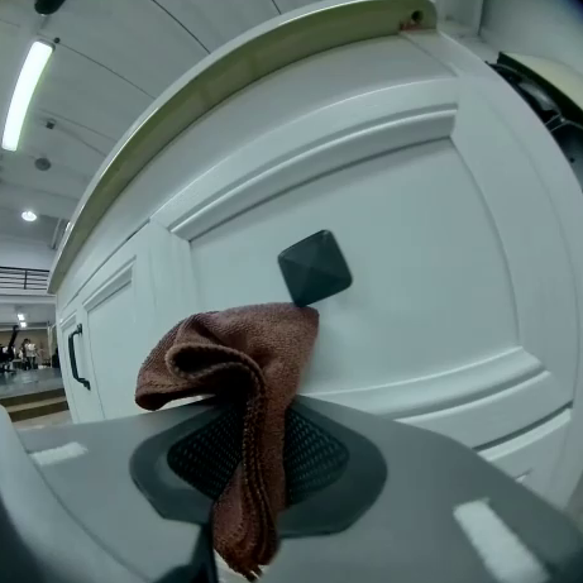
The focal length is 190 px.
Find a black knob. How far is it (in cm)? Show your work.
Position in the image: (314, 268)
Opposite edges: (285, 280), (343, 255)
Apparent span = √((343 − 285)² + (280 − 255)²) = 63 px
Physical span ≈ 3.0 cm
Distance from the camera = focal length × physical span ÷ apparent span = 190 × 3.0 ÷ 63 = 9.0 cm
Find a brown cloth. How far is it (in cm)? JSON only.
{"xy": [237, 363], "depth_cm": 8.3}
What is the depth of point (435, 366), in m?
0.077
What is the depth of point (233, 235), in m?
0.130
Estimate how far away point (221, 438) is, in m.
0.076
